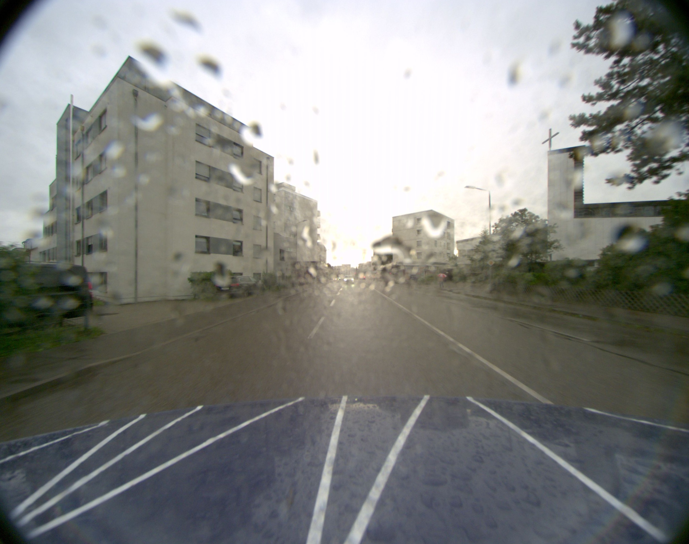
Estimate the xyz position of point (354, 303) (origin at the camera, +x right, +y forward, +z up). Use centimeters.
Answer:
(47, 1317, -156)

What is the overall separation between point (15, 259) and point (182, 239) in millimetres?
13794

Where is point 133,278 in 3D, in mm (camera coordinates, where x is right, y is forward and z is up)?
(-14012, 15970, -248)

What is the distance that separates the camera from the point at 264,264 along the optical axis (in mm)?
24689

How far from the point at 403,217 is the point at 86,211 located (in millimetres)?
55609

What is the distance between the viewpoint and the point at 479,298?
16.7m

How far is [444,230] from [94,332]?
64023mm

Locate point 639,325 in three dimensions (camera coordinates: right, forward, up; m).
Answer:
(9.19, 7.56, -1.59)

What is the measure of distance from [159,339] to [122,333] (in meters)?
1.58

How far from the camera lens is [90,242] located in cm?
1939

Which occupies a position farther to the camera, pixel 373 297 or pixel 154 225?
pixel 154 225

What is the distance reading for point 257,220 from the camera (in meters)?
24.1

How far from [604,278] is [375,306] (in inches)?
402

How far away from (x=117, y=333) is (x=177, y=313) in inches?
156

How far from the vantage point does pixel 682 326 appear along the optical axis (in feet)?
24.2

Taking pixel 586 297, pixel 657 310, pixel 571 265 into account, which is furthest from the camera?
pixel 571 265

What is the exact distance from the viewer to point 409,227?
60.2 metres

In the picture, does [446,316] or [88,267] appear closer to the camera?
[446,316]

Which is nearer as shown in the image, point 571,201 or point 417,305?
point 417,305

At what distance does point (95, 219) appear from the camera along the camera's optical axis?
18231mm

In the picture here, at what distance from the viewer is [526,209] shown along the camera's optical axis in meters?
18.3

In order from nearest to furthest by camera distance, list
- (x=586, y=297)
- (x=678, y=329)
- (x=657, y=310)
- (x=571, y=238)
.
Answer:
(x=678, y=329), (x=657, y=310), (x=586, y=297), (x=571, y=238)

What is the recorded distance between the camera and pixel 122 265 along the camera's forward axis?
15.5m
